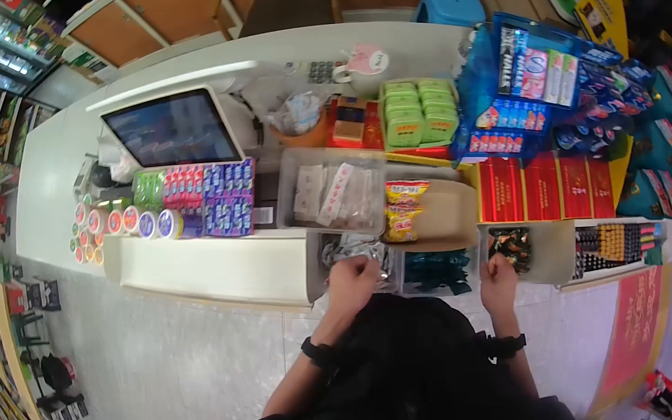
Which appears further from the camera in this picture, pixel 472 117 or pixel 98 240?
pixel 98 240

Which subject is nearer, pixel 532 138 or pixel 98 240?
pixel 532 138

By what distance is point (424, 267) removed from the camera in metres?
0.661

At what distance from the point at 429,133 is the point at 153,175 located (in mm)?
611

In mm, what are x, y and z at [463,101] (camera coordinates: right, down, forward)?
(212, -180, 412)

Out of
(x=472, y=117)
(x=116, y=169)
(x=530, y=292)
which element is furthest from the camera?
(x=530, y=292)

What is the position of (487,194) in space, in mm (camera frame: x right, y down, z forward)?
(294, -32, 493)

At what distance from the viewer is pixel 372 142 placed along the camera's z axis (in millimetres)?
518

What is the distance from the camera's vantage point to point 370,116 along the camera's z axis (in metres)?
0.523

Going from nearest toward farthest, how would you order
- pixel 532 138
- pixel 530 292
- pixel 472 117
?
pixel 472 117, pixel 532 138, pixel 530 292

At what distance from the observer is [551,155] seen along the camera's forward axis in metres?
0.493

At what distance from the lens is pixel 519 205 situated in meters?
0.491

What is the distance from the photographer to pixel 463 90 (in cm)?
39.8

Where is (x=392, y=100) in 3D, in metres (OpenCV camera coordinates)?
(0.093, -0.178, 0.432)

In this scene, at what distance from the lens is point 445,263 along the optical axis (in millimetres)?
663

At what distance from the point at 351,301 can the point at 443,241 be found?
1.095 feet

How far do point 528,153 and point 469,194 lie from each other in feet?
0.577

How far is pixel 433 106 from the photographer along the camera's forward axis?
0.425 meters

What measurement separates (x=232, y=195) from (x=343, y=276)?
0.276 metres

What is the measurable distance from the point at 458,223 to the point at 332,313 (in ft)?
1.266

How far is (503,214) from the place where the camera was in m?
0.493

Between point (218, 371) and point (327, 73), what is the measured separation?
1.711 metres
